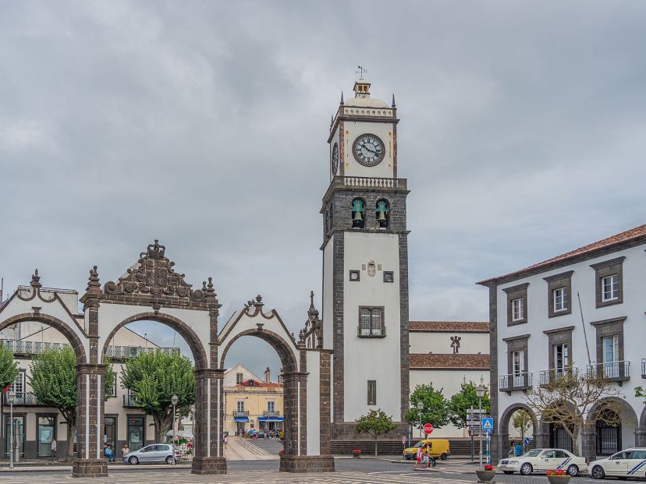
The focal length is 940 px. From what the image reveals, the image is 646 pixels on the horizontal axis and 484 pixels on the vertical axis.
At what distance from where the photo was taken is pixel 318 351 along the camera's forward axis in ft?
135

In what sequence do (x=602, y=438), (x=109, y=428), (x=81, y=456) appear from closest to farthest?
1. (x=81, y=456)
2. (x=602, y=438)
3. (x=109, y=428)

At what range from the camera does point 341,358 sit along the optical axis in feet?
206

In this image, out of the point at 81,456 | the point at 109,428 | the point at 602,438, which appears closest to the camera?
the point at 81,456

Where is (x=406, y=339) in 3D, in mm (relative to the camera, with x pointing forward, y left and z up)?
(64024, -5680, -6667)

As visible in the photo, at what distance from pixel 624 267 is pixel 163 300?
20.6 m

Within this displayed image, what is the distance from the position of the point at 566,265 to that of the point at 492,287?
21.6 ft

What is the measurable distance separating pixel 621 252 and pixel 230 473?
66.0 feet

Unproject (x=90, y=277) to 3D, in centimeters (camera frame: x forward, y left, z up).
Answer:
(3682, 915, -142)

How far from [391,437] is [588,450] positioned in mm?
21521

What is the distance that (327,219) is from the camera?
68.6 meters

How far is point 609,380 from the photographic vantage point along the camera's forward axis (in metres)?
41.8

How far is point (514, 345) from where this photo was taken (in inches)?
1954

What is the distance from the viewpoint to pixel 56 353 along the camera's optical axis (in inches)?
2281

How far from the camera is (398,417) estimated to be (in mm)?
63143

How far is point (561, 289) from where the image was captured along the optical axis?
153 ft

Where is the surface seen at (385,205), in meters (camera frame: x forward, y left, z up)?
(65.42, -4.33, 2.56)

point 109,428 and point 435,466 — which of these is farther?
point 109,428

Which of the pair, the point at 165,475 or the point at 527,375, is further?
the point at 527,375

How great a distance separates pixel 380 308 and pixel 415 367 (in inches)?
323

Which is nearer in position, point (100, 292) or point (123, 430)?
point (100, 292)

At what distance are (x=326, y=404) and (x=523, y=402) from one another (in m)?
12.6

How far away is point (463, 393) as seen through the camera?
2531 inches
